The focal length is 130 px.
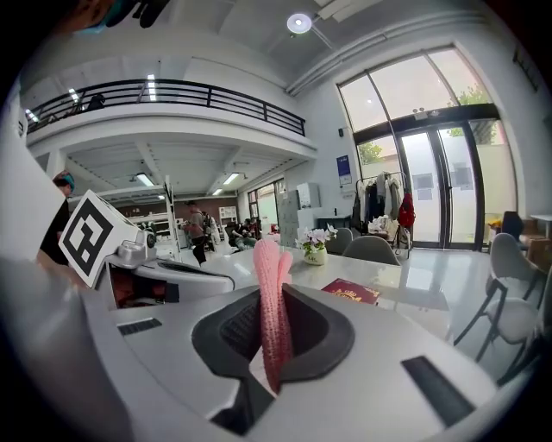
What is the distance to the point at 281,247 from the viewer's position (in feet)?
3.501

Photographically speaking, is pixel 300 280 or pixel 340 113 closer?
pixel 300 280

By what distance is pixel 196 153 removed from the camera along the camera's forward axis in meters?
2.681

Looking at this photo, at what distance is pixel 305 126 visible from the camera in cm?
336.0

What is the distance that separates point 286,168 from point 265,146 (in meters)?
1.816

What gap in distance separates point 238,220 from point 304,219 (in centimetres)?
288.1

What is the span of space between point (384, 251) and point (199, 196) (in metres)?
6.127

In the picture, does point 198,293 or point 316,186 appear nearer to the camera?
point 198,293

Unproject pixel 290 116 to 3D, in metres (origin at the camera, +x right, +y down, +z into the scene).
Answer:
(0.333, -2.907, 3.064)

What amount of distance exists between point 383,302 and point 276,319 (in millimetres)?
425

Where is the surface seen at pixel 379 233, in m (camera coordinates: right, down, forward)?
(2.349, 0.315, 2.583)

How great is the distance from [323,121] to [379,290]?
13.012ft

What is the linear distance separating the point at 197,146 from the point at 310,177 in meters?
3.017

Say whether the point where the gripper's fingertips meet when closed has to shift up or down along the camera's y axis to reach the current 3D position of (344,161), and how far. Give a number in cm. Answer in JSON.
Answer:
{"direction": "up", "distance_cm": 145.4}

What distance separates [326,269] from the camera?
58.0 centimetres

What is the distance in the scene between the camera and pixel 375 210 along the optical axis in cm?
223.8

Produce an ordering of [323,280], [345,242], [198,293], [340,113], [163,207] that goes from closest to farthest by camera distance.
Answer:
[198,293]
[323,280]
[345,242]
[340,113]
[163,207]

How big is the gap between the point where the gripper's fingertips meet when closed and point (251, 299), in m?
0.033

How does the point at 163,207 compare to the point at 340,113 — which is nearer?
the point at 340,113

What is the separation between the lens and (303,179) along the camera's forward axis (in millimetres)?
3793

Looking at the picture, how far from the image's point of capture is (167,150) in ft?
7.165

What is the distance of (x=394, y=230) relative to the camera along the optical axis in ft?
6.919

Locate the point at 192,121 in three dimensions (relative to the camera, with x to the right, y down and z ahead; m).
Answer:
(-1.312, -1.516, 1.494)

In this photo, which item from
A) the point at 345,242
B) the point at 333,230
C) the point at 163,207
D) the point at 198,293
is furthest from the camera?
the point at 163,207

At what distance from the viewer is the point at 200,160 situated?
3039 mm

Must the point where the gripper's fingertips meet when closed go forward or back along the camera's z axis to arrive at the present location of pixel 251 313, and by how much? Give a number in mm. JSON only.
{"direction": "back", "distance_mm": 34}

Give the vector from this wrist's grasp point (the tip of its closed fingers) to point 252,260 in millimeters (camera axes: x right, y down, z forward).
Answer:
(-164, 212, 719)
